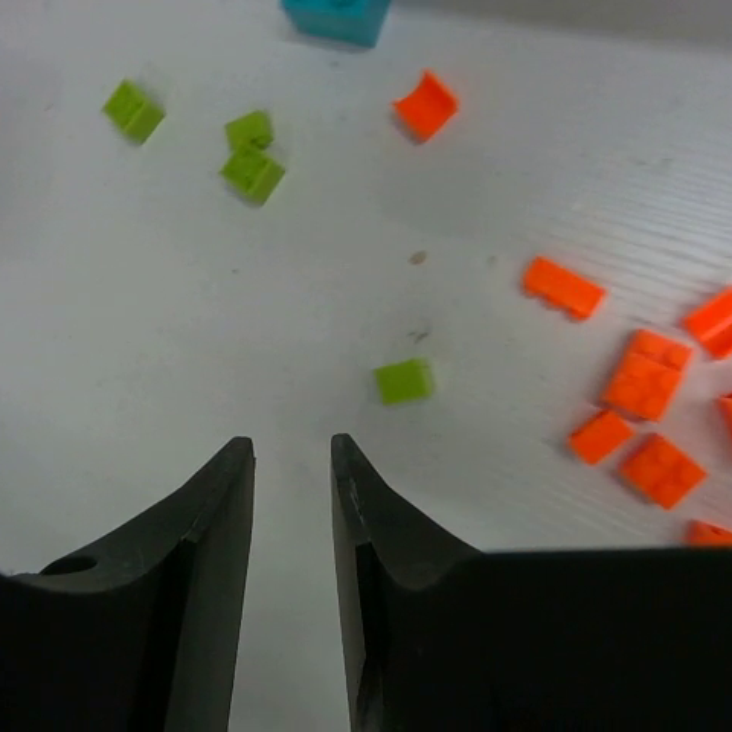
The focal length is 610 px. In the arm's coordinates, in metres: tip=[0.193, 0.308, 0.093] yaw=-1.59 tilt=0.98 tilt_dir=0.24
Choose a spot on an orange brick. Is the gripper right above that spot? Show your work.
Orange brick: pixel (656, 468)
Where the gripper would land: (370, 434)
Gap right in the image ~ 0.089 m
Gap up in the image ~ -0.009 m
Image right, in the arm's axes = (cos(yaw), sin(yaw)) = (cos(-1.59), sin(-1.59)) = (-0.019, -1.000)
Image up, in the arm's axes = (-sin(yaw), cos(yaw)) = (1.000, -0.019)
Move = gap right * image right + gap up * image up = 0.089 * (-0.019, -1.000) + (-0.009) * (1.000, -0.019) = (-0.011, -0.089) m
Target = tip + move = (0.193, 0.308) + (-0.011, -0.089) = (0.182, 0.219) m
Length of the move = sqrt((-0.011)**2 + (-0.089)**2) = 0.090 m
Lined up (within 0.02 m)? 0.090 >= 0.02, so no
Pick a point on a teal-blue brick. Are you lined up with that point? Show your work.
Teal-blue brick: pixel (351, 22)
Where the gripper would land: (370, 434)
Gap right in the image ~ 0.003 m
Gap up in the image ~ 0.137 m
Image right, in the arm's axes = (cos(yaw), sin(yaw)) = (cos(-1.59), sin(-1.59)) = (-0.019, -1.000)
Image up, in the arm's axes = (-sin(yaw), cos(yaw)) = (1.000, -0.019)
Move = gap right * image right + gap up * image up = 0.003 * (-0.019, -1.000) + 0.137 * (1.000, -0.019) = (0.137, -0.006) m
Target = tip + move = (0.193, 0.308) + (0.137, -0.006) = (0.330, 0.302) m
Length of the move = sqrt(0.137**2 + (-0.006)**2) = 0.137 m
Lined up (within 0.02 m)? 0.137 >= 0.02, so no
